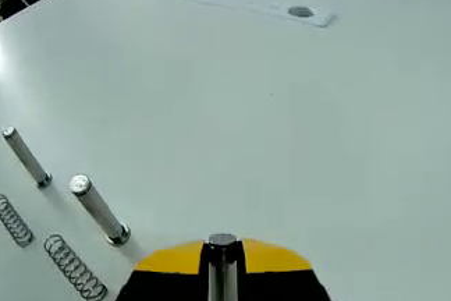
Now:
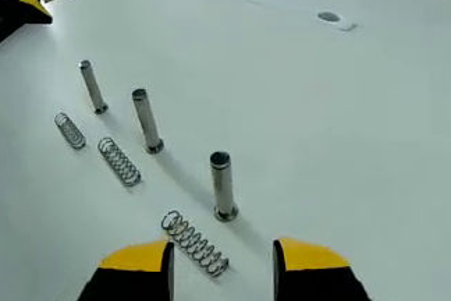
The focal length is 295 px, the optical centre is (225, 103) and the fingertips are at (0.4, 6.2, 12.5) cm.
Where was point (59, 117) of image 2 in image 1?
out of view
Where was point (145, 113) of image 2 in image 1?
[92, 199]
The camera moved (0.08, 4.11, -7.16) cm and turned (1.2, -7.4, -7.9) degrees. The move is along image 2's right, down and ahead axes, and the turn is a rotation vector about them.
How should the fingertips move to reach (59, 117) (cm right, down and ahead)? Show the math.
Match in image 1: out of view, so can't triangulate
Estimated depth ≈ 26.7 cm
Right of the camera ≈ -17.0 cm
Down from the camera ≈ 1.4 cm
Offset = (right, down, depth) - fingertips = (-17.0, 1.4, 26.7) - (0.4, 6.2, 12.5) = (-17.4, -4.8, 14.2) cm
Between the fingers? no
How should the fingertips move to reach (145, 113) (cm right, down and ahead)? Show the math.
Match in image 1: (92, 199)
Lens distortion: too large to triangulate
Estimated depth ≈ 21.8 cm
Right of the camera ≈ -6.1 cm
Down from the camera ≈ 0.7 cm
Offset = (right, down, depth) - fingertips = (-6.1, 0.7, 21.8) - (0.4, 6.2, 12.5) = (-6.5, -5.5, 9.3) cm
Between the fingers? no
